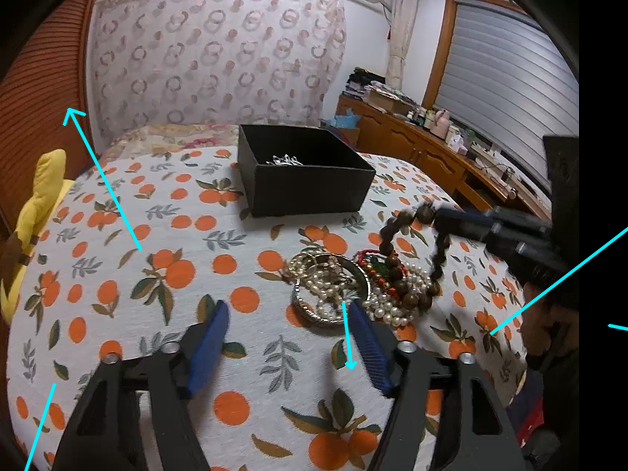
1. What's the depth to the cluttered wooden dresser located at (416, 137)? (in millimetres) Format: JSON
{"estimate_mm": 1265}
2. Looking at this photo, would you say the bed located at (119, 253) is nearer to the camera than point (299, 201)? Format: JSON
{"estimate": true}
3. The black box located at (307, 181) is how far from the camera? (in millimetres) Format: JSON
{"estimate_mm": 199}
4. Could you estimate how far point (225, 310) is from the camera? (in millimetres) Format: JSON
{"estimate_mm": 115}
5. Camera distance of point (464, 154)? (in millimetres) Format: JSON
{"estimate_mm": 1081}
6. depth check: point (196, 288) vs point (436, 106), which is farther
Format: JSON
{"estimate": "point (436, 106)"}
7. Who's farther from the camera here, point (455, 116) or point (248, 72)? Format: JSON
{"estimate": "point (248, 72)"}
